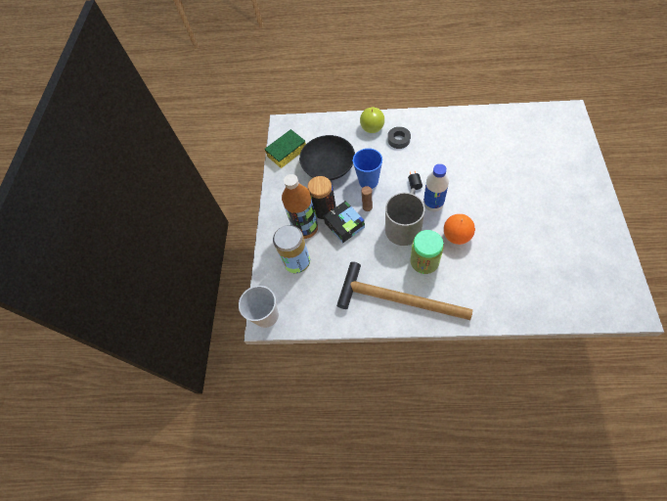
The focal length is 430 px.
1. Estimate the camera's range to the mug seen at (x=404, y=213). A rough figure will do.
Maybe 1075 millimetres.
2. Distance, pixel (x=312, y=191) to the jar seen at (x=322, y=196)? A rough figure will do.
roughly 26 millimetres
3. From where this photo was taken, how far away is the jar seen at (x=322, y=196)? A rough figure will do.
I'd estimate 1009 millimetres.
4. Tell me if the hammer seen at (x=394, y=296) is nearer to the camera than 1500 millimetres.
yes
